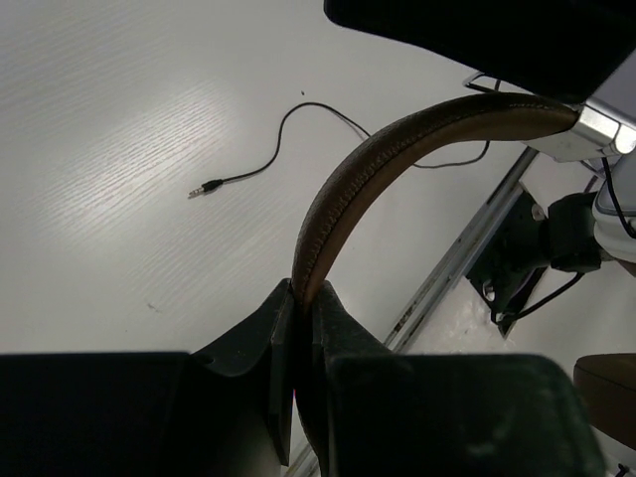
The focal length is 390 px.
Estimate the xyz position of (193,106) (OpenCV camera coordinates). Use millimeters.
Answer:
(-124, -133, 376)

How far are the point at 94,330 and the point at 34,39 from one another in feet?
0.808

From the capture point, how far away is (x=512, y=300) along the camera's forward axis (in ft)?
1.779

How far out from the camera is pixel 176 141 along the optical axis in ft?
1.189

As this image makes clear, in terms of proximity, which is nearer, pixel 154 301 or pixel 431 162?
pixel 154 301

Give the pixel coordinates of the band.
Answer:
[397,149]

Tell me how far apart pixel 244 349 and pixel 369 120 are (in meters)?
0.441

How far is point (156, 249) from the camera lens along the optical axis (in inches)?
13.33

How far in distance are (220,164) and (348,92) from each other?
19.2cm

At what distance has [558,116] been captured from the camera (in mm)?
125

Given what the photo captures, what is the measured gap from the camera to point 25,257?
0.961 feet

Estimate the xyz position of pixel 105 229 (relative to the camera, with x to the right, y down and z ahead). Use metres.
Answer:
(-0.180, -0.013, 0.322)

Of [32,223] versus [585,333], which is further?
[585,333]

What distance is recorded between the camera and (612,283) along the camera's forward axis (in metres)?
0.680

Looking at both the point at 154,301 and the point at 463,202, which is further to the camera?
the point at 463,202

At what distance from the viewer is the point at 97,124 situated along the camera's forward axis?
333 mm

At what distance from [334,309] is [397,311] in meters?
0.358

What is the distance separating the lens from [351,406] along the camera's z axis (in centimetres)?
3.2
